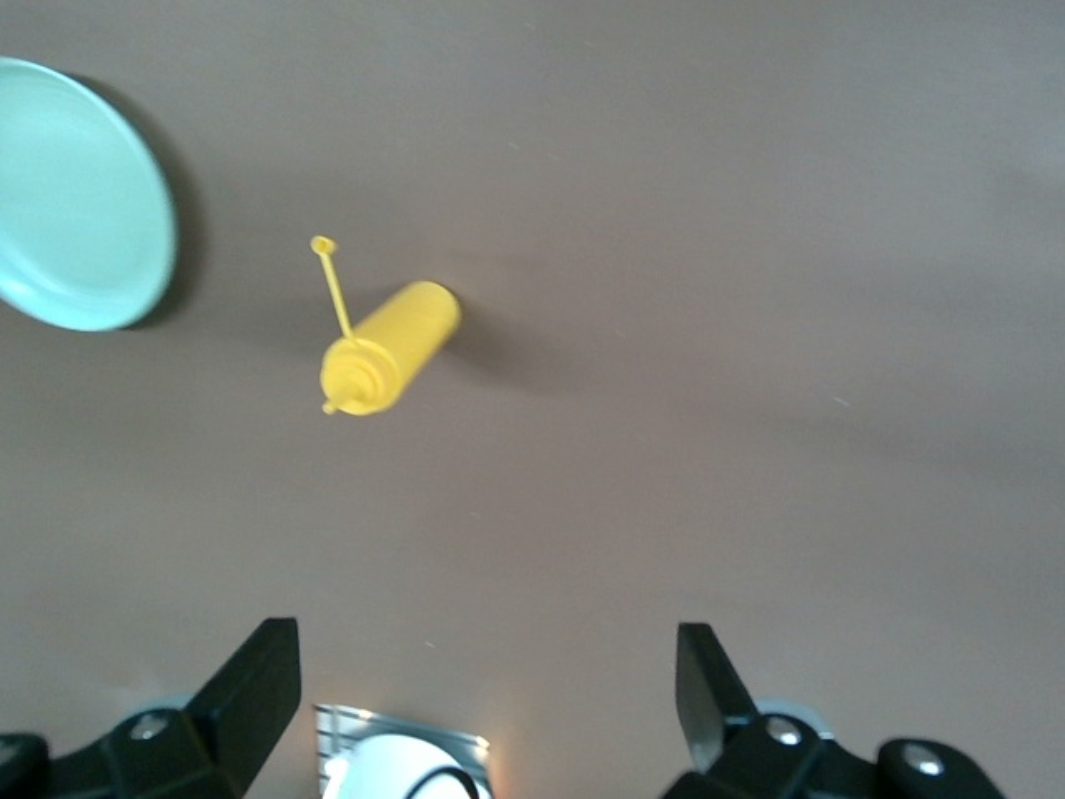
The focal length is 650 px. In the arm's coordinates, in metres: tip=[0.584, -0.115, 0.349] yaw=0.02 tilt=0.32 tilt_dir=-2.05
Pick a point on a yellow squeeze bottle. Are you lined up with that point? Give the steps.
Yellow squeeze bottle: pixel (371, 365)
Where the gripper would land: (589, 303)
Offset right in the picture ≈ -0.112 m
Offset up in the picture ≈ -0.002 m
Picture right, in the arm's axes = (cos(yaw), sin(yaw)) = (cos(0.02), sin(0.02)) = (1.000, 0.020)
Picture up, in the arm's axes = (-sin(yaw), cos(yaw)) = (-0.020, 1.000)
Move = offset right × picture right + offset up × picture up = -0.112 × (1.000, 0.020) + (-0.002) × (-0.020, 1.000) = (-0.112, -0.004) m
New position = tip + move = (0.584, -0.115) + (-0.112, -0.004) = (0.472, -0.119) m
Distance to move = √((-0.112)² + (-0.004)²) = 0.112 m
Lined up (within 0.02 m)? 0.112 ≥ 0.02, so no
